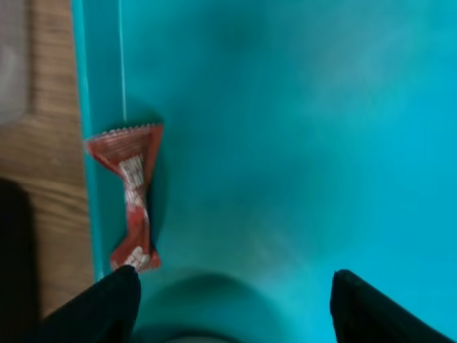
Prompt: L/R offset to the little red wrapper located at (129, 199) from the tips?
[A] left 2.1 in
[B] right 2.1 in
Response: [A] left 2.1 in

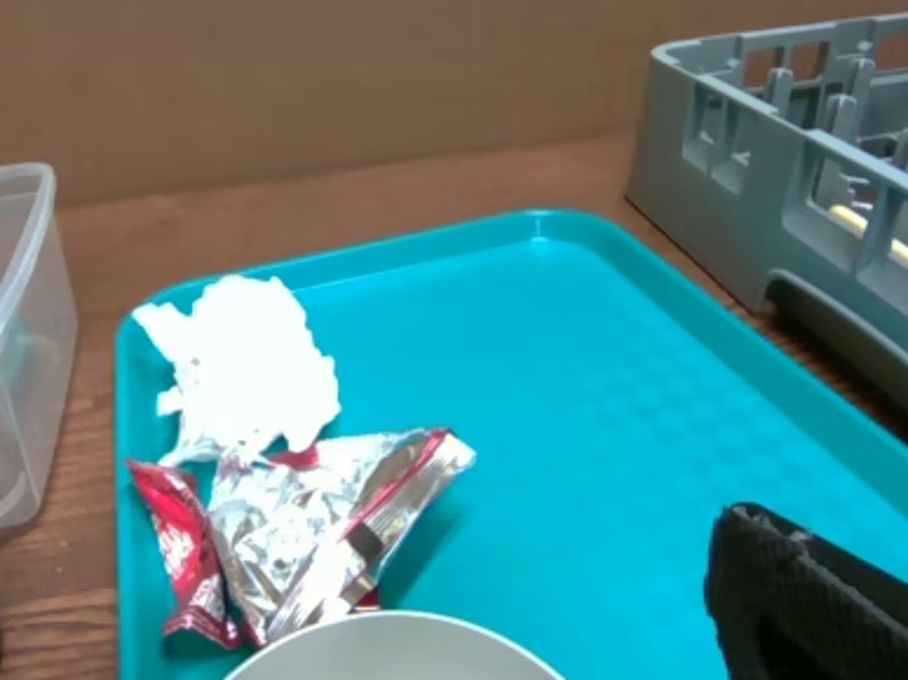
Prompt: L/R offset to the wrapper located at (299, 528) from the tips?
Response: left 0.7 in

